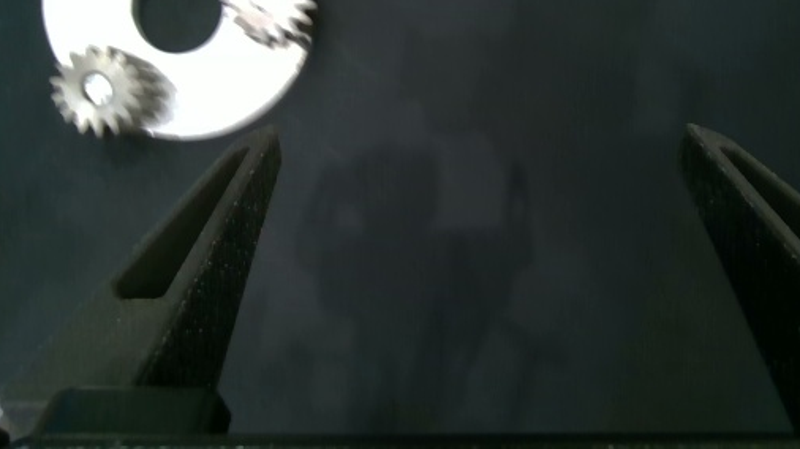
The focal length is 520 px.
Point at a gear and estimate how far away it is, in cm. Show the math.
Location: (106, 90)
Opposite edges: (59, 109), (151, 71)
Apparent size = √((151 - 59)² + (109 - 71)²) = 100 px
Real size ≈ 4.5 cm
Depth = focal length · real size / apparent size = 520 · 4.5 / 100 = 23.4 cm
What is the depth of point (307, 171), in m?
0.284
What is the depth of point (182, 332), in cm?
7.5
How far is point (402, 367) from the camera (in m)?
0.292
